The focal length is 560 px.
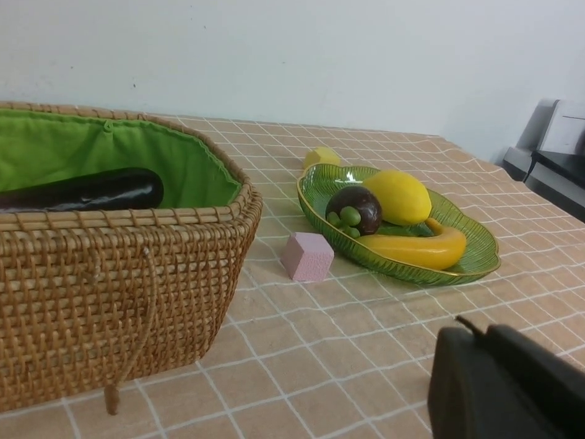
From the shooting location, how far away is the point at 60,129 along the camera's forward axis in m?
0.403

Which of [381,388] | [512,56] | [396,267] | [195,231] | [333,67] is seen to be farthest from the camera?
[512,56]

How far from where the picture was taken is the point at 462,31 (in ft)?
3.616

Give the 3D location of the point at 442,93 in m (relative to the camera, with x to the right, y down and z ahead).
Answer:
(0.309, -0.261, 1.179)

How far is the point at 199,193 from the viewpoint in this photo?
0.430 m

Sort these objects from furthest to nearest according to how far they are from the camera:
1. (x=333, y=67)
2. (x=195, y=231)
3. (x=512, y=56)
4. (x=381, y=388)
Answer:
(x=512, y=56)
(x=333, y=67)
(x=381, y=388)
(x=195, y=231)

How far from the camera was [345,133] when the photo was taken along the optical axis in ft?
3.512

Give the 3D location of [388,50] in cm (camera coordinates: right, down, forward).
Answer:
(17.3, -30.6, 102.9)

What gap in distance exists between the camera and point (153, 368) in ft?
1.225

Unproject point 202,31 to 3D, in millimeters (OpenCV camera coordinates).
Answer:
(-130, -272, 805)

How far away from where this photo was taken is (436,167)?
1065 mm

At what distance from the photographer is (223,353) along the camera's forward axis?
426 millimetres

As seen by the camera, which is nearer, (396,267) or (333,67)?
(396,267)

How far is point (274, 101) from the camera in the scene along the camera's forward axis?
953 mm

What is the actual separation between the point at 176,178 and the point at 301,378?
185mm

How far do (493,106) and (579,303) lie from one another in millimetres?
673

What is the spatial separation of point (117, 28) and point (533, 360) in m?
0.743

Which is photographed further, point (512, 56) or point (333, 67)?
point (512, 56)

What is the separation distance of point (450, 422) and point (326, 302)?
0.438 metres

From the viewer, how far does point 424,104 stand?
1167mm

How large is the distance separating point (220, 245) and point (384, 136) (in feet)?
2.780

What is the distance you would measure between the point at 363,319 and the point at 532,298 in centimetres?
27.6
